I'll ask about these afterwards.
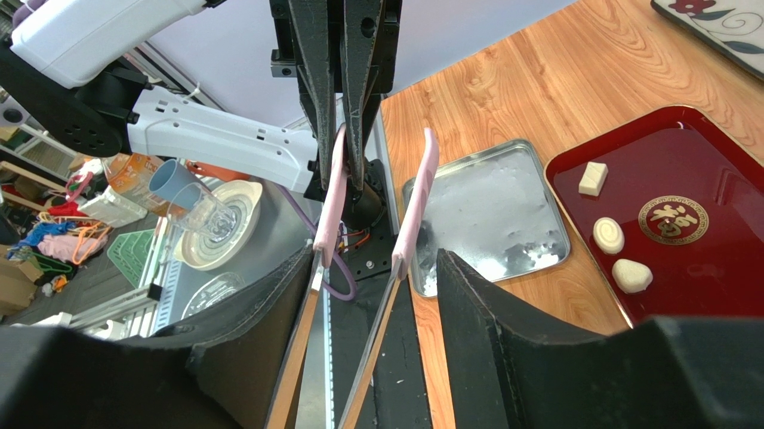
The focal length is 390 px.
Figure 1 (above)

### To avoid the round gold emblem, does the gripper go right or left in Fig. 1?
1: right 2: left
2

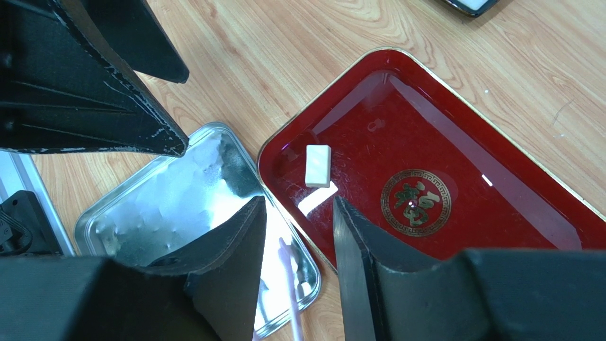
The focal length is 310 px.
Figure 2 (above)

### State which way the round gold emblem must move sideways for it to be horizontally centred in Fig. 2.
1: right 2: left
2

